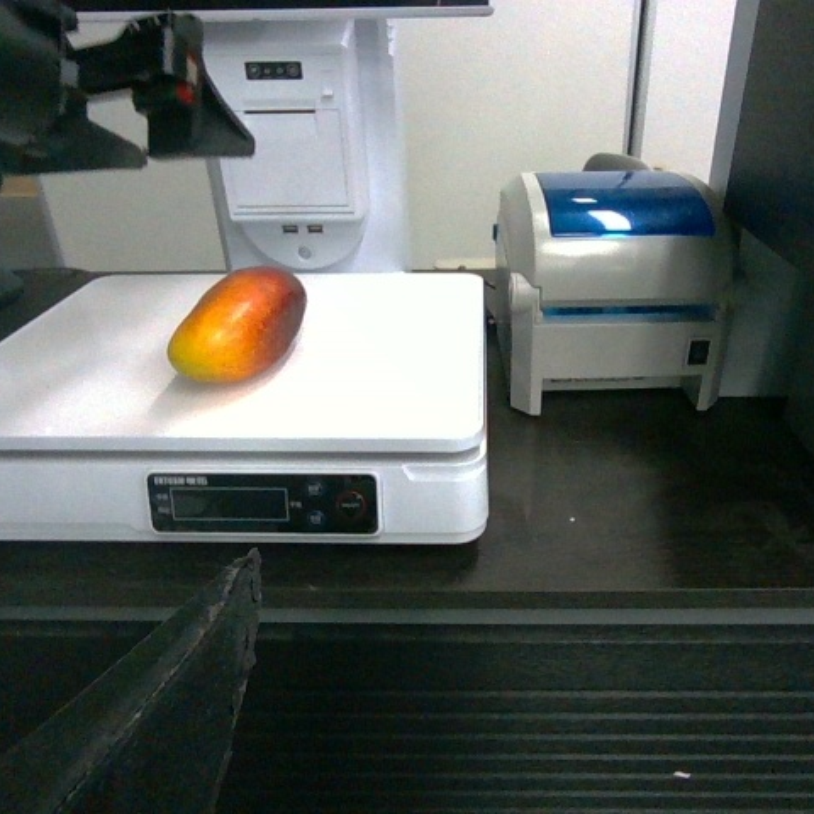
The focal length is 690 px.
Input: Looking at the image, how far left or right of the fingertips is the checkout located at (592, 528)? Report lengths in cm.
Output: right by 6.6 centimetres
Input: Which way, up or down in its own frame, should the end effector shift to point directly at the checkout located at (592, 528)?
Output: down
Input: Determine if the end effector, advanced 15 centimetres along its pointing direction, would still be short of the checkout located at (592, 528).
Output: yes
